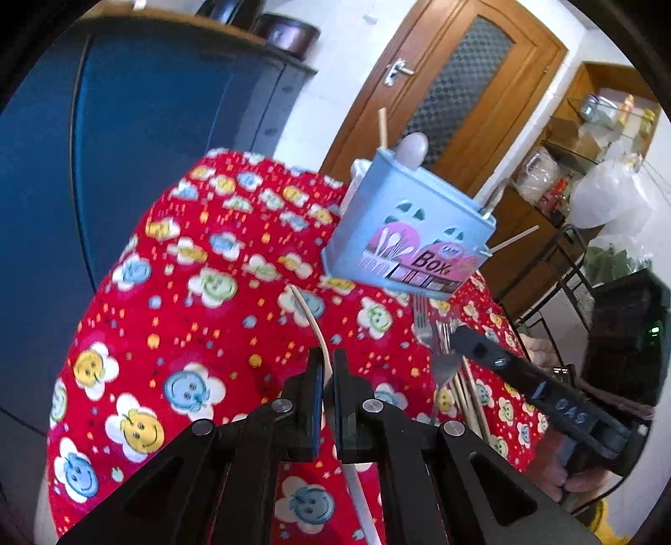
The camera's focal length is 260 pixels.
Question: What's the as-the-crow-flies distance from point [326, 187] to point [497, 448]? (Unit: centimeters)
Answer: about 45.3 centimeters

Question: Please determine whether point [524, 143] is closer to the camera than point [326, 187]. Reply YES or NO.
Answer: NO

Question: What's nearer the camera in this picture, point [497, 448] or point [181, 301]?
Answer: point [181, 301]

Question: Depth reading at point [476, 273]? (Unit: centimeters)
Answer: about 48.2 centimeters

Question: Could you estimate how far point [411, 247] is from the camera? (Unit: centimeters)
Answer: about 24.8 centimeters

